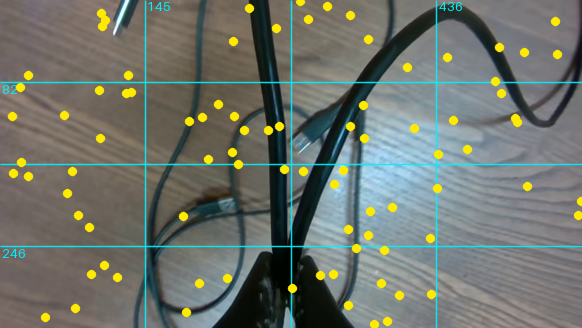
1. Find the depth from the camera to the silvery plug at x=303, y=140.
0.24 m
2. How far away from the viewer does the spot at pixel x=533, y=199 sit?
0.25 m
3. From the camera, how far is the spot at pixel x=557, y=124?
0.25 m
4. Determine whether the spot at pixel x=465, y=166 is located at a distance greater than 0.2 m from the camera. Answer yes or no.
yes
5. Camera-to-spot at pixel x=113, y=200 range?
0.26 m
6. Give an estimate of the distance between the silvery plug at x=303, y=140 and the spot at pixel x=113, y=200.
0.17 m
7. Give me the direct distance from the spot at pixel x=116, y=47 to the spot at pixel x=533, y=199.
0.38 m
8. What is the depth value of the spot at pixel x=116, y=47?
0.25 m
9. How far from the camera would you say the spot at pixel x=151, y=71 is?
0.25 m
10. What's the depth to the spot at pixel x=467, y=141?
0.25 m
